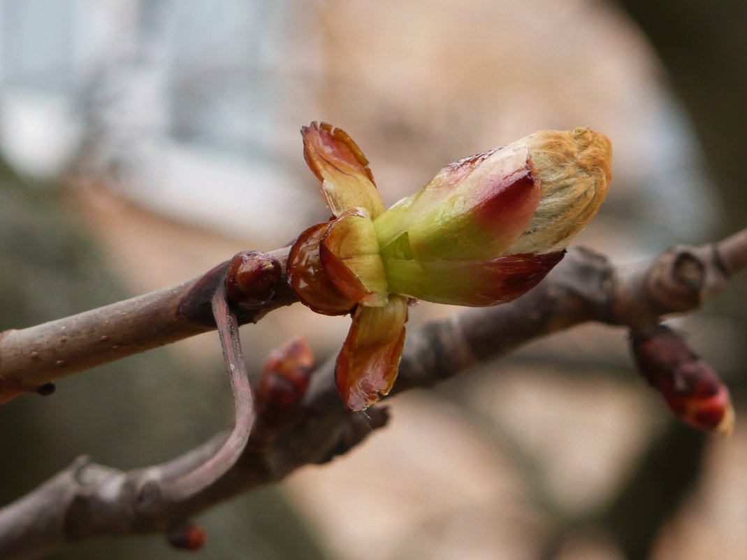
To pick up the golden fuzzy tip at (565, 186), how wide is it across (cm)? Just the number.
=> 1
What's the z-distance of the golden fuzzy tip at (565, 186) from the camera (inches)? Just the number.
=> 4
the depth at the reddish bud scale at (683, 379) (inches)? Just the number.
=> 5
